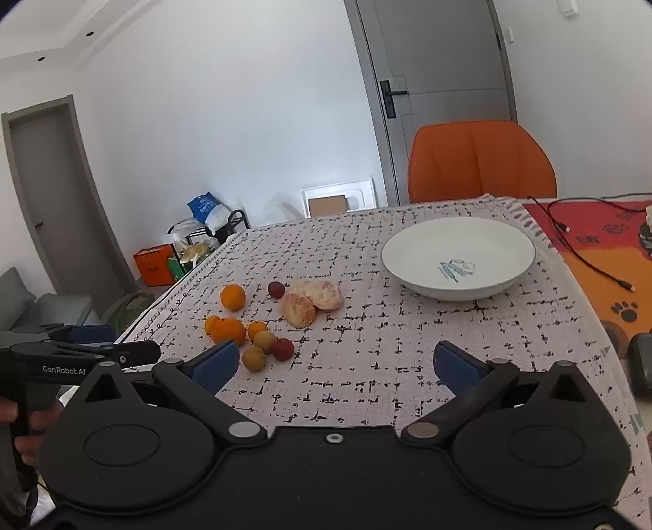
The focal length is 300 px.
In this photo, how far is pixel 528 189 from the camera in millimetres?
751

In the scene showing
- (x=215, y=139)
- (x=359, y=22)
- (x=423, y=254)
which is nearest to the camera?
(x=423, y=254)

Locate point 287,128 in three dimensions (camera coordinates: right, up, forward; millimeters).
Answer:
(-297, 887, 1768)

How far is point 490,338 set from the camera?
0.893 feet

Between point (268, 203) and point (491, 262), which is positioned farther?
point (268, 203)

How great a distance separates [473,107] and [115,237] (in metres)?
3.004

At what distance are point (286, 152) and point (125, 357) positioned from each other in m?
1.865

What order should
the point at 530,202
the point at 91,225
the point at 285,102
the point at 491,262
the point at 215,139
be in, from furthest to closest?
the point at 91,225 > the point at 215,139 > the point at 285,102 > the point at 530,202 > the point at 491,262

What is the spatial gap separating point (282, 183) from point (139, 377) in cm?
199.3

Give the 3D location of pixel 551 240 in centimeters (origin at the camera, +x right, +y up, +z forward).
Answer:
(35.2, 4.6, 40.3)

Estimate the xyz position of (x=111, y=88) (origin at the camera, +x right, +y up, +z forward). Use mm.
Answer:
(-1905, 1547, 1726)

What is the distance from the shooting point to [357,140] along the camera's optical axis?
172.5cm

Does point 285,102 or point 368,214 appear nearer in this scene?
point 368,214

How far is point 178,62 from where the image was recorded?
63.15 inches

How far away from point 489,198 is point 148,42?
256.5cm

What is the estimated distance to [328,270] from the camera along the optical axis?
467 mm

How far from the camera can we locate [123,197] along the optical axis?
2.244 meters

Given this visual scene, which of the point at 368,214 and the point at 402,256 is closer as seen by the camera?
the point at 402,256

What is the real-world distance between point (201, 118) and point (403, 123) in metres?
1.365

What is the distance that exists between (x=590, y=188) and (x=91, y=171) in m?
3.384

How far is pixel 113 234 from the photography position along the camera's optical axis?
2.239 metres

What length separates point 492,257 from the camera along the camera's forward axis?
15.01 inches

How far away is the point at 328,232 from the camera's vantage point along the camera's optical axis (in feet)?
1.992
